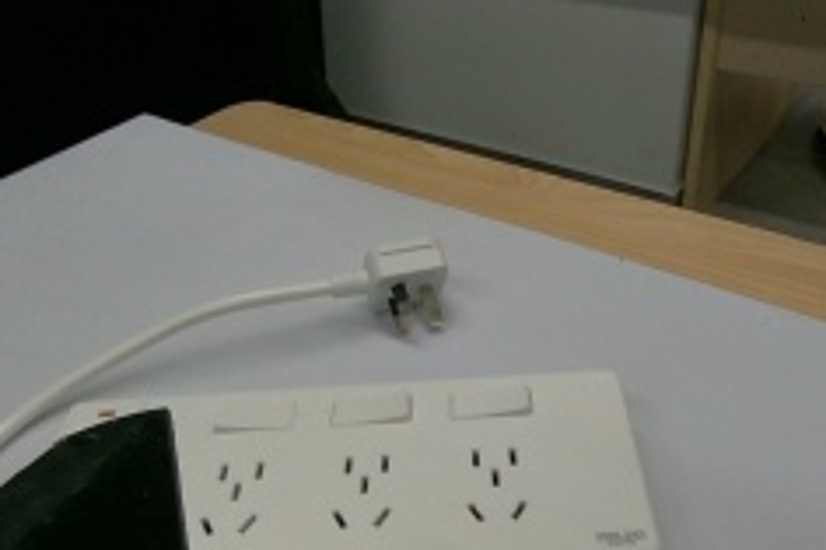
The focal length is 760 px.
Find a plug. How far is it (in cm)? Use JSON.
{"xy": [407, 264], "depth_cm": 33.9}
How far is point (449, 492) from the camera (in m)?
0.248
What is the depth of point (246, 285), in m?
0.395
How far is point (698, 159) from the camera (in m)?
1.439
